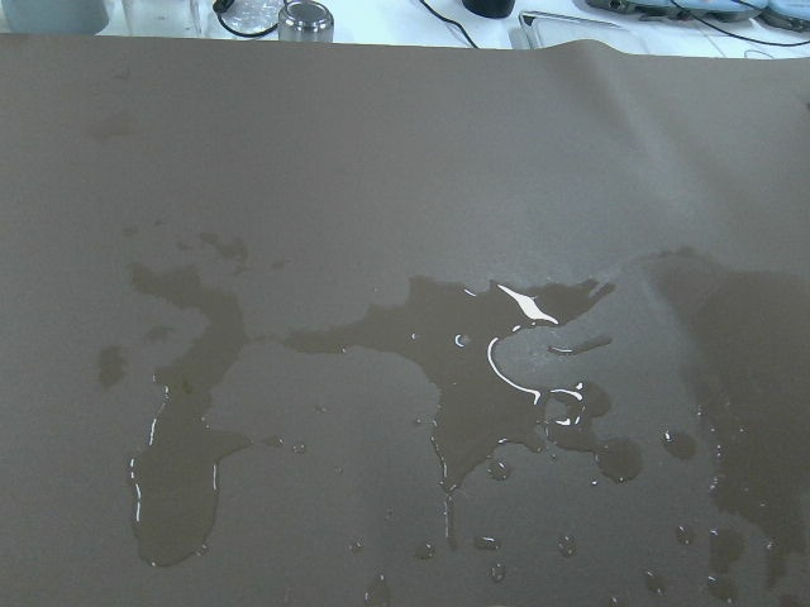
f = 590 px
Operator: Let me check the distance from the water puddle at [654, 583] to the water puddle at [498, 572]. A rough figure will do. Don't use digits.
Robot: seven centimetres
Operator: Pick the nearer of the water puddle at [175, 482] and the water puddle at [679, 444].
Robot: the water puddle at [175, 482]
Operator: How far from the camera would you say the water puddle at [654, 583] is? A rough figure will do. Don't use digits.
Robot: twenty-five centimetres
